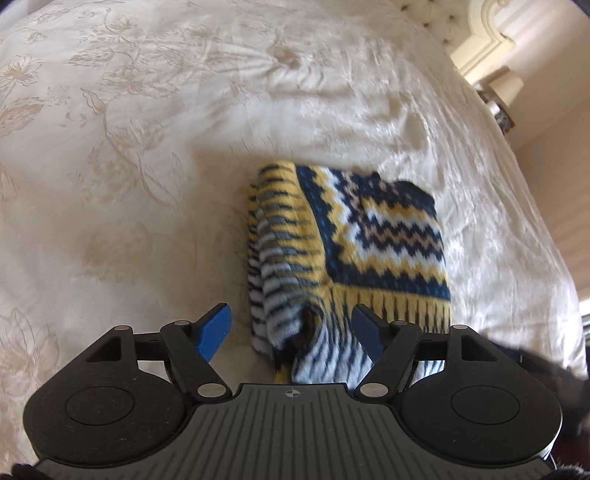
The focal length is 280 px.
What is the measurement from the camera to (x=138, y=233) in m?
0.178

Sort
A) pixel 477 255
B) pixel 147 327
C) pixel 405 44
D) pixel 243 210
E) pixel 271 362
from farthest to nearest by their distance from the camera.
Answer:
pixel 405 44, pixel 477 255, pixel 243 210, pixel 271 362, pixel 147 327

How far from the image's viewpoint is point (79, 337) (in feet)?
0.440

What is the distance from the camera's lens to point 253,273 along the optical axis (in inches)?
8.26

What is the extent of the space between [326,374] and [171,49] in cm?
38.9

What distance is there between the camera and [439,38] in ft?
3.477

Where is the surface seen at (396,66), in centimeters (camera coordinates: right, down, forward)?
(30.3, -52.4, 63.1)

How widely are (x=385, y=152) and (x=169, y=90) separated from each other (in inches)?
11.70

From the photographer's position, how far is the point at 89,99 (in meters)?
0.182

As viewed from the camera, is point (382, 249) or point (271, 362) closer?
point (271, 362)

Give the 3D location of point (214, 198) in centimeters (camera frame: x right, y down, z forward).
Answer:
(-6.4, -4.0, 21.8)

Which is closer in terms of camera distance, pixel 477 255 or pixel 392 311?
pixel 392 311

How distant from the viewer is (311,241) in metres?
0.204

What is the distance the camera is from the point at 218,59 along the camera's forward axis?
0.284 metres

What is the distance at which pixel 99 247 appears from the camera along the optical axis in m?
0.159

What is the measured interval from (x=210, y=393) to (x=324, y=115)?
349 millimetres

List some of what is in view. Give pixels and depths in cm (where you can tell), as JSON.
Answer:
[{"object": "folded knitted garment", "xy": [350, 254], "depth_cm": 22.0}, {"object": "lamp", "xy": [507, 85]}, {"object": "cream floral bedspread", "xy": [147, 147], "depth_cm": 20.1}]

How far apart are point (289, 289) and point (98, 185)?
166 mm
